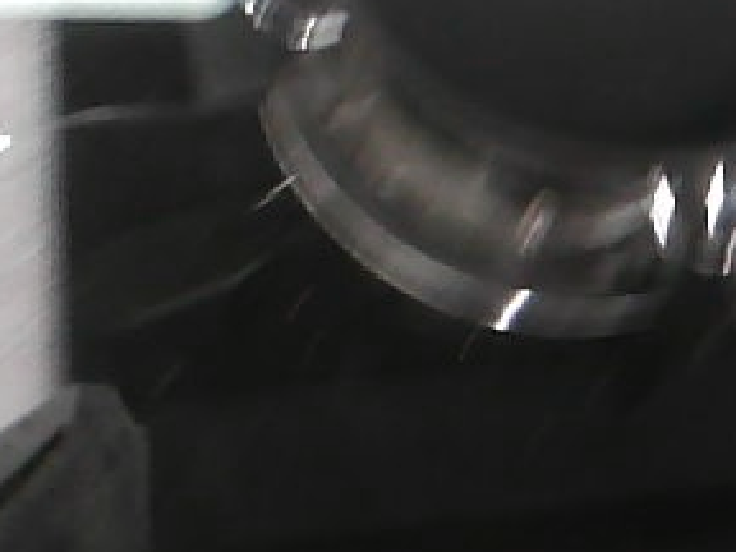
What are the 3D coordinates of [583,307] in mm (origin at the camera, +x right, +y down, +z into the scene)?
(61, 9, 354)

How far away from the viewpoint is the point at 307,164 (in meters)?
0.370

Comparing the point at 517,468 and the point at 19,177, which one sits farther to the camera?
the point at 19,177

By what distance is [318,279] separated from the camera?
14.12 inches

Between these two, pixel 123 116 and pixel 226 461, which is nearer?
pixel 226 461

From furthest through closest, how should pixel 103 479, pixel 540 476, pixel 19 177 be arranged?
pixel 19 177
pixel 540 476
pixel 103 479

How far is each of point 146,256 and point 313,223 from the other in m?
0.046

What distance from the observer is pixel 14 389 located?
1.143 ft

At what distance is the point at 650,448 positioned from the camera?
13.53 inches

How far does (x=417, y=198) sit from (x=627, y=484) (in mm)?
99

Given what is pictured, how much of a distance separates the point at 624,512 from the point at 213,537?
0.108m

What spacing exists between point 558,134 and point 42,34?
0.168m

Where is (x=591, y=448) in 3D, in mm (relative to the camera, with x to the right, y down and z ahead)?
(61, 48, 343)

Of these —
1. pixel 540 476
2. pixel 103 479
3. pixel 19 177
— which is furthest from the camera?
pixel 19 177

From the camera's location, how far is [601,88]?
307mm

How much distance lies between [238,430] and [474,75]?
0.374 feet

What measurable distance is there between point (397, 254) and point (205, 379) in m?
0.061

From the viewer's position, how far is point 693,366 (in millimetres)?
352

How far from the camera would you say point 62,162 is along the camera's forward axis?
370mm

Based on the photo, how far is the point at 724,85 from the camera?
308mm

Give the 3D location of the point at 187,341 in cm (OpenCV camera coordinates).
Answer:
(-4.8, 1.7, 35.2)

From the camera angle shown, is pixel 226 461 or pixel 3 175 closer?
pixel 226 461

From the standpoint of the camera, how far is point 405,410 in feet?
1.136
